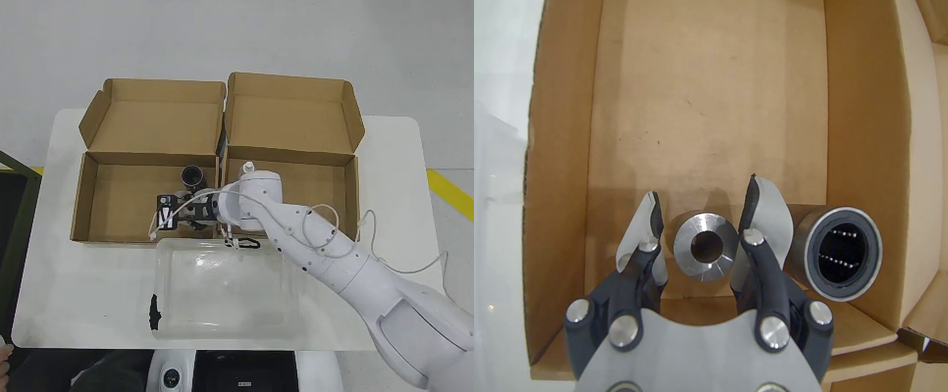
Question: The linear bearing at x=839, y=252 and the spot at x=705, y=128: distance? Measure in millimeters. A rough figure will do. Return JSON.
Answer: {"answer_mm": 127}

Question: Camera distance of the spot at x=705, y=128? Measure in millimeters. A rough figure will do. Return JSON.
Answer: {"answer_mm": 161}

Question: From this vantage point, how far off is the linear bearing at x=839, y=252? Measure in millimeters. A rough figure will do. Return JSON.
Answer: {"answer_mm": 117}

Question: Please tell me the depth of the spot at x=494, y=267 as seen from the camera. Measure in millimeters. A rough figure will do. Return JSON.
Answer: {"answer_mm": 137}

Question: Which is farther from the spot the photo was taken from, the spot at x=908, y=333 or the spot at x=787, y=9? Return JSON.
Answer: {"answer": "spot at x=787, y=9"}

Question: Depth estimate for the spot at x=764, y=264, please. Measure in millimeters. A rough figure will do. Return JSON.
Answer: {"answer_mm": 79}

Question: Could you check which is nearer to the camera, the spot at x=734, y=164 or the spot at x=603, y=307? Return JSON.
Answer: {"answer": "spot at x=603, y=307"}

